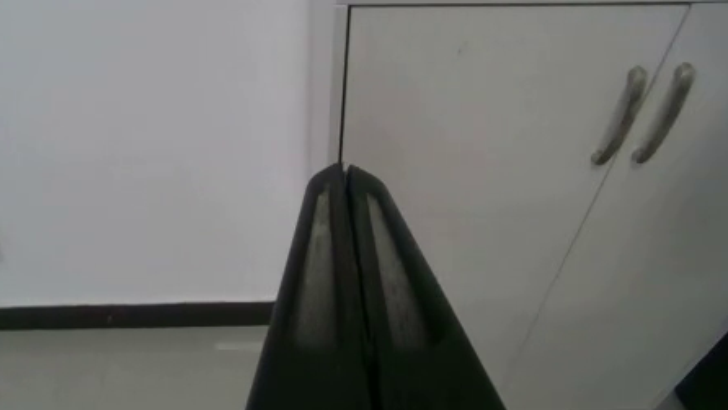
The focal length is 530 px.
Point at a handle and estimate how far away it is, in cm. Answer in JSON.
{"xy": [683, 82], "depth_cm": 34.7}
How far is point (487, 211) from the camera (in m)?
0.42
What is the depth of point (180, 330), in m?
0.85
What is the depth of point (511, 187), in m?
0.41
